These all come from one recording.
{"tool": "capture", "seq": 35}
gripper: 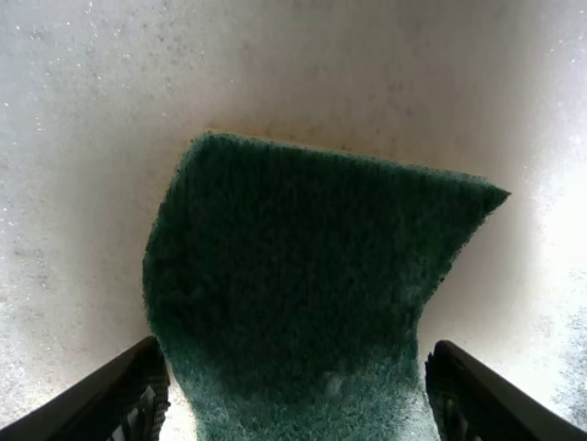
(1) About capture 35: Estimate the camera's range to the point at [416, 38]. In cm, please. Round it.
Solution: 8
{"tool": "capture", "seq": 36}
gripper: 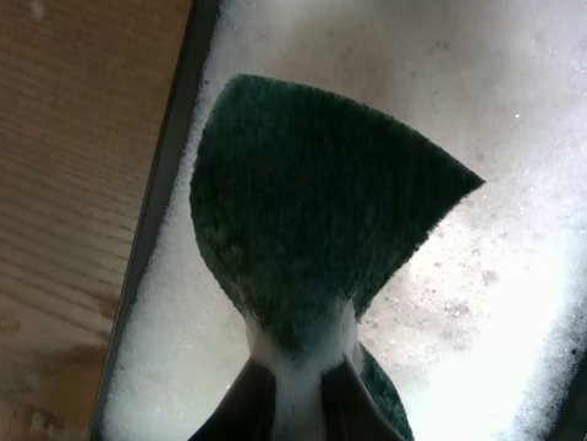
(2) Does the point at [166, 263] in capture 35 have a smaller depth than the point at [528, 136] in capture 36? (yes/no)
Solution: yes
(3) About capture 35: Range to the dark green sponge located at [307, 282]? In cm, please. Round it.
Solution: 8
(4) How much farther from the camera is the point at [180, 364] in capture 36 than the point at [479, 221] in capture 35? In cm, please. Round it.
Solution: 9
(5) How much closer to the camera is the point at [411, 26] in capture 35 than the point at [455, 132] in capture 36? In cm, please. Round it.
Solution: 7
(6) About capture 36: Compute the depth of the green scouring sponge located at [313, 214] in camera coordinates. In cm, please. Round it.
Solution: 8
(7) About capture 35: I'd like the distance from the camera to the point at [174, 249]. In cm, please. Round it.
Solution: 8
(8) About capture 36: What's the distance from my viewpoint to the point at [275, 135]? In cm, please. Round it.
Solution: 9
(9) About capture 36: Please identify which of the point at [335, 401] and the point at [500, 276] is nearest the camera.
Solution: point at [335, 401]
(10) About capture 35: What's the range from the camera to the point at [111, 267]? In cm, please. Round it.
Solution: 8
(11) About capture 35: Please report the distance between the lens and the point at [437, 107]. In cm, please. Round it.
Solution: 9
